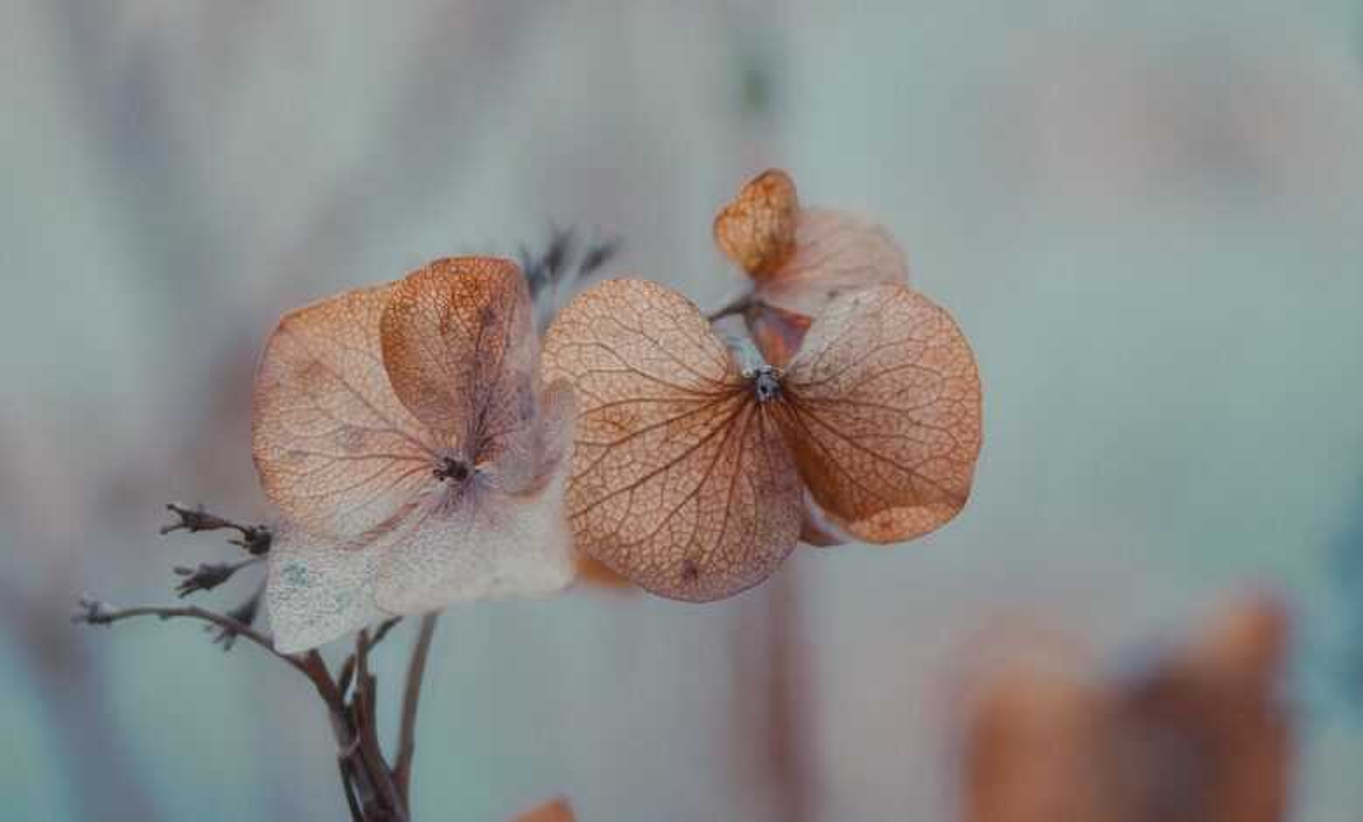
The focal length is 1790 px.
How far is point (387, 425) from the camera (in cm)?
13.0
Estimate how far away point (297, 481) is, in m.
0.126
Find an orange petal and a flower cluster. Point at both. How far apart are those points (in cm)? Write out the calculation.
Orange petal: at (670, 448), depth ≈ 12.3 cm
Flower cluster: at (610, 424), depth ≈ 12.3 cm
Difference across the image ≈ 0.4 cm
Depth difference = 12.3 − 12.3 = 0.0 cm
Distance = √(difference across the image² + depth difference²) = √(0.4² + 0.0²) = 0.4 cm
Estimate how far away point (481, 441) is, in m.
0.125
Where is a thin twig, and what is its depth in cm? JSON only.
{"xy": [180, 613], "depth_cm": 12.1}
